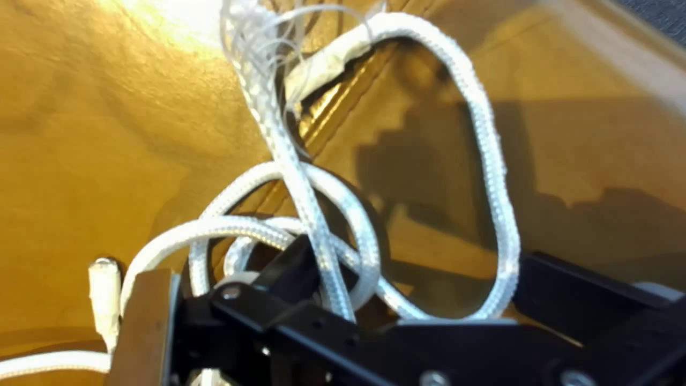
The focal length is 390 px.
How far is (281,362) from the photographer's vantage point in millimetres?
90

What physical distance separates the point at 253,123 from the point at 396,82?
2.15 inches

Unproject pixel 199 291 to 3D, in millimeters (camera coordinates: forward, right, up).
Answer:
(155, -56, -39)

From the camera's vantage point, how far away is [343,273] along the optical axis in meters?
0.150

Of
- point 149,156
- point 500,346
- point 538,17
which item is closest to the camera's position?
point 500,346

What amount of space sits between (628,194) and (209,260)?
155 mm

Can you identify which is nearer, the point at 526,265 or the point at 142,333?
the point at 142,333

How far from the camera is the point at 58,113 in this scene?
0.495 feet

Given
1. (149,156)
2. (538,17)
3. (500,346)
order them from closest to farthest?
(500,346) < (538,17) < (149,156)

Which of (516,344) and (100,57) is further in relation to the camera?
(100,57)

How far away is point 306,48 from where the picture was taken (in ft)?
0.458

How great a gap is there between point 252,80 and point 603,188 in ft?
0.415

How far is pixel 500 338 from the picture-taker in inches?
3.36

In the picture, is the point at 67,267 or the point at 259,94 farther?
the point at 67,267

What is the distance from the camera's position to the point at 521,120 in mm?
134

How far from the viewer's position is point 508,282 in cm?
13.9

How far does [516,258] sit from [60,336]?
19.3cm

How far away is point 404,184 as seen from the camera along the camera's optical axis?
5.67 inches

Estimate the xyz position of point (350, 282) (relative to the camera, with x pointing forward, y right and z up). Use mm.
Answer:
(151, 3, -34)

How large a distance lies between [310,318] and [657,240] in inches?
4.90

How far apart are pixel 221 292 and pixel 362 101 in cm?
8.0

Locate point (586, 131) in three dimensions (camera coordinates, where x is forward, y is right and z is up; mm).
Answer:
(132, 82, 21)

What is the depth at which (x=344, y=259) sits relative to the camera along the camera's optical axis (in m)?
0.145
